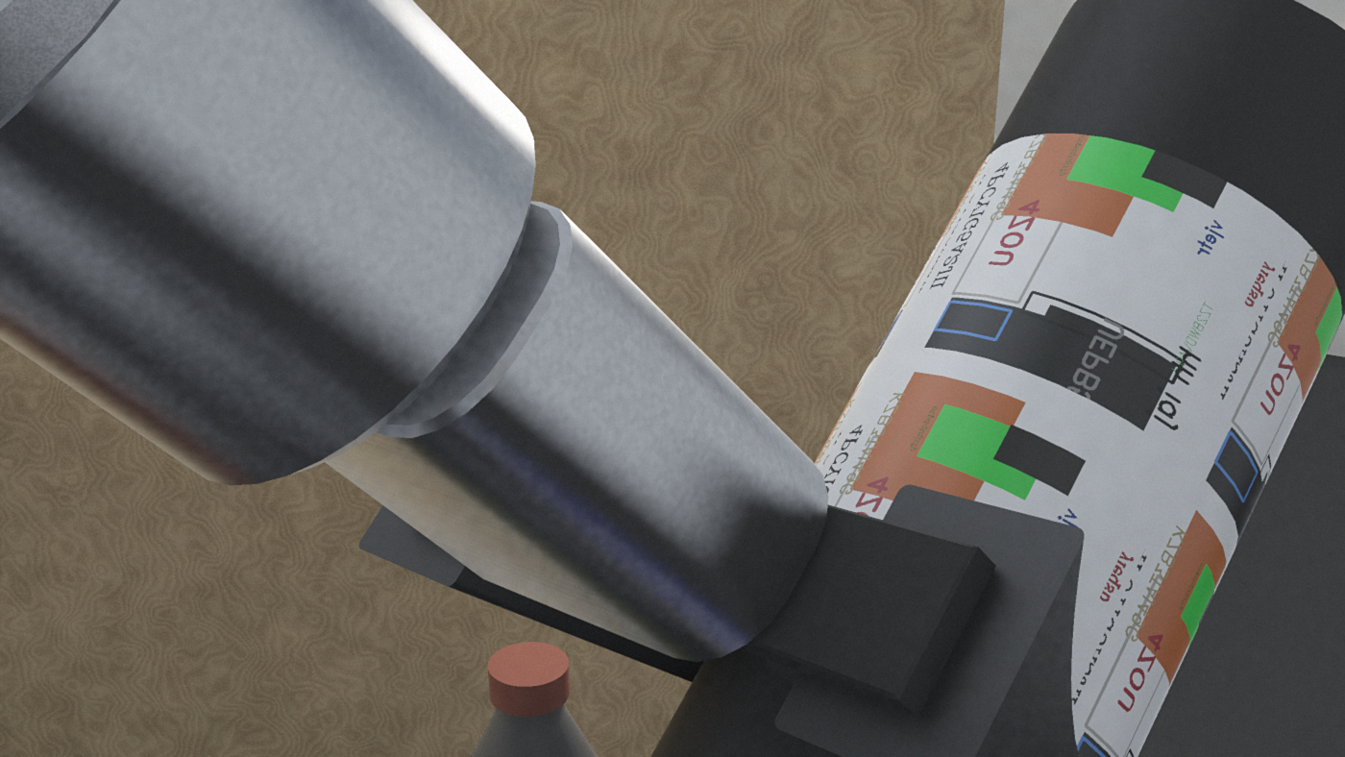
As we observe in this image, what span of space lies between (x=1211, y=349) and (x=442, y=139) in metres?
0.16

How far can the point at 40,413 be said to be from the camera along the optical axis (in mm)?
967

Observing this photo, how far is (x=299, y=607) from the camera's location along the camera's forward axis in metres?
1.03

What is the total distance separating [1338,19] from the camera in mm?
3513

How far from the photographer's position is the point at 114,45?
0.516ft

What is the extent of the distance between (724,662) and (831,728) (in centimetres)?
7.5

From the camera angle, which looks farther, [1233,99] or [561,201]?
[561,201]

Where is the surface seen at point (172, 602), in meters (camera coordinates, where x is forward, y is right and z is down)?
(1.021, -0.308, 0.138)

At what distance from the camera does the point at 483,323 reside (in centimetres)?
19.3

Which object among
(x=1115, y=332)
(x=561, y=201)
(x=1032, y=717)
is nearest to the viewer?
(x=1032, y=717)

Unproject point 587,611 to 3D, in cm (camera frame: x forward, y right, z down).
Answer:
(23.3, -1.2, 3.3)

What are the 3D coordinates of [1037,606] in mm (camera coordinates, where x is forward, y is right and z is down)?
(207, 45, 28)

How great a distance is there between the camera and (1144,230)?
0.960 feet

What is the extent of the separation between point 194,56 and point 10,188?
22mm

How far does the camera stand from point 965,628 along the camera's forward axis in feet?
0.69

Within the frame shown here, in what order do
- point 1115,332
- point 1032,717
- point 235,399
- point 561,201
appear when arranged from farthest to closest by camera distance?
point 561,201 > point 1115,332 > point 1032,717 > point 235,399

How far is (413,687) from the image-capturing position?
105.2cm

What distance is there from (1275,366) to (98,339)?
207 millimetres

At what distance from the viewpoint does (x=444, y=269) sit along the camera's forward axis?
0.18 meters

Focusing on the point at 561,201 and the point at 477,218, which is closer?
the point at 477,218

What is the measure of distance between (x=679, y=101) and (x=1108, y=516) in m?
0.66

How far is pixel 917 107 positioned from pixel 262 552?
47.1 centimetres

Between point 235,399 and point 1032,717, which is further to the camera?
point 1032,717
